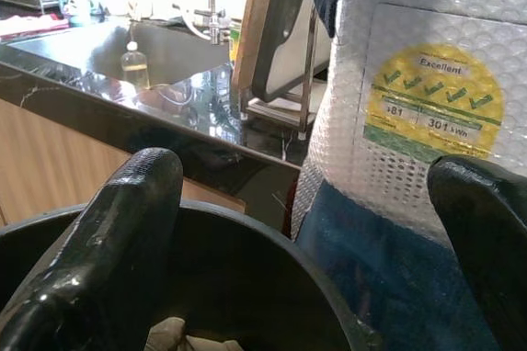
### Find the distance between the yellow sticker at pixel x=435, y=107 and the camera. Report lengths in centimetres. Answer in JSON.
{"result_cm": 23.6}

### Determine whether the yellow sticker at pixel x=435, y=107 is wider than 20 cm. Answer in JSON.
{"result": false}

